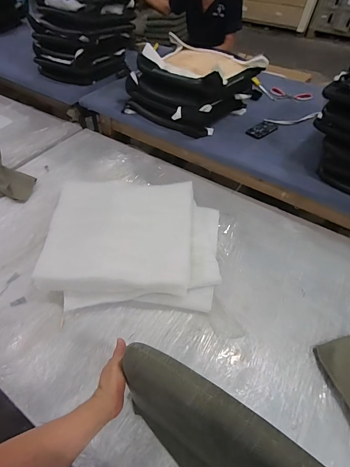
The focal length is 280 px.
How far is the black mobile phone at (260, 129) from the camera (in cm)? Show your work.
Opposite edges: (249, 136), (275, 123)
Actual span across the line of sight ≈ 13.8 cm
Apparent span = √((275 − 249)² + (136 − 123)²) = 29 px
Depth = focal length × actual span / apparent span = 280 × 13.8 / 29 = 133.2 cm
